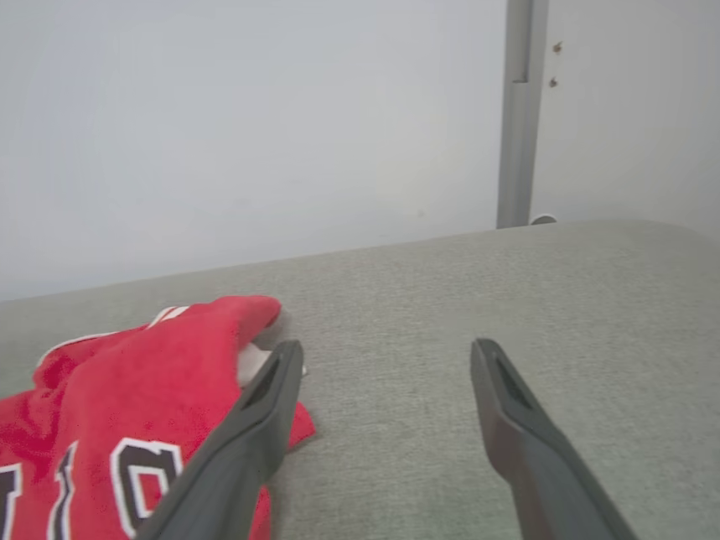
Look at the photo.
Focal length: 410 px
How far is the point at column 424, row 137 from me, looking through this camera?
Maybe 45.9 centimetres.
At what distance from the camera does the point at column 704, row 14 appear?
Roughly 44.8 centimetres.
Which lies at a shorter distance from the camera: the point at column 303, row 274 or the point at column 435, row 100?
That's the point at column 303, row 274.
How far is the point at column 423, row 134 from me, looking through this camera?
The camera is 45.7 centimetres from the point at column 423, row 134.
Give me the range from the camera to the point at column 166, row 64.
Estimated at 40.9 centimetres.
